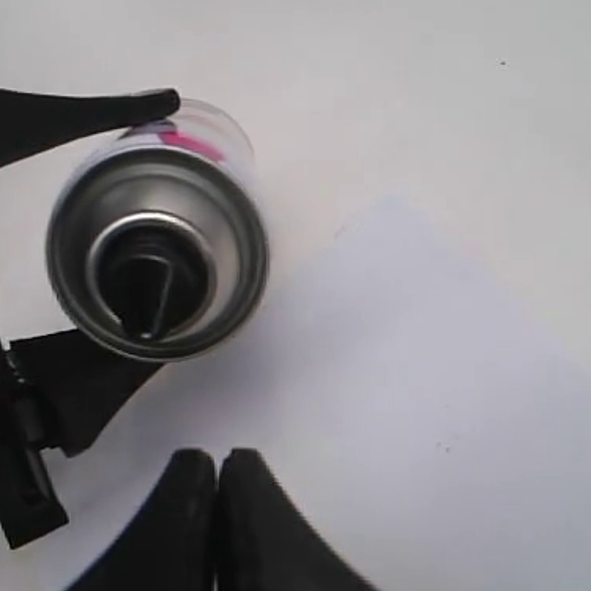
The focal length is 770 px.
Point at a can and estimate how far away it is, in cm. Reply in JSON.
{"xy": [155, 246], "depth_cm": 18.6}
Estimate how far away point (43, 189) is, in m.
0.536
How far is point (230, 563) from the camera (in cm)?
9.1
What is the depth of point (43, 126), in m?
0.220
